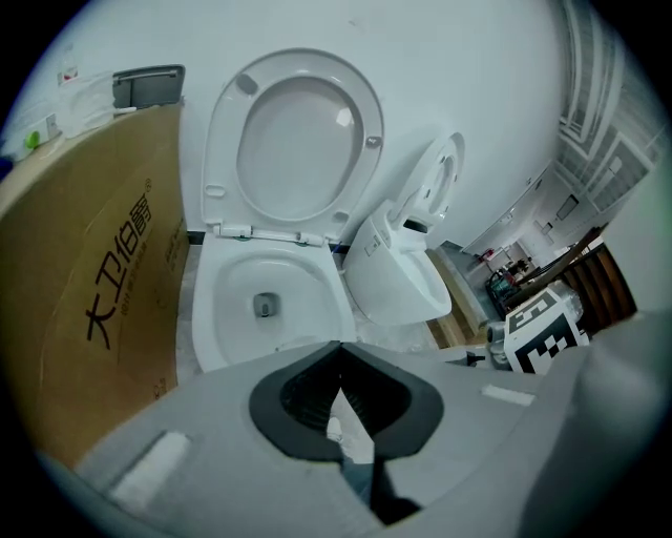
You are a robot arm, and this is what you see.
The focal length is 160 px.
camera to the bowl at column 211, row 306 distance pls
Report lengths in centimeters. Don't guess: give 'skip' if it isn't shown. ~24.8 centimeters
